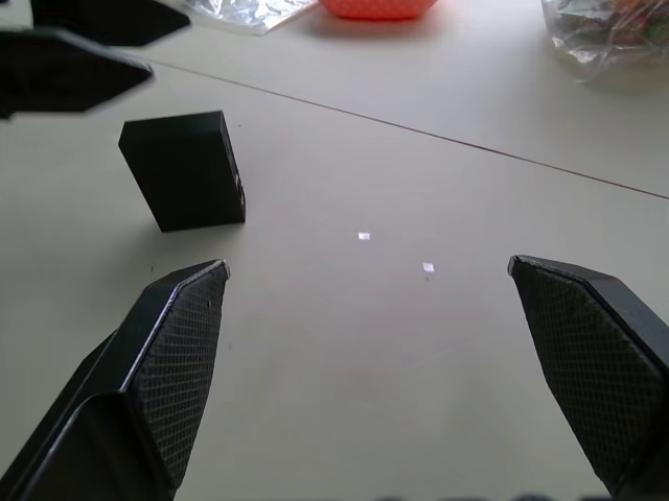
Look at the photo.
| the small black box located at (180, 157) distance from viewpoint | 18.3 cm |
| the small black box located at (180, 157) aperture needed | 4.6 cm |
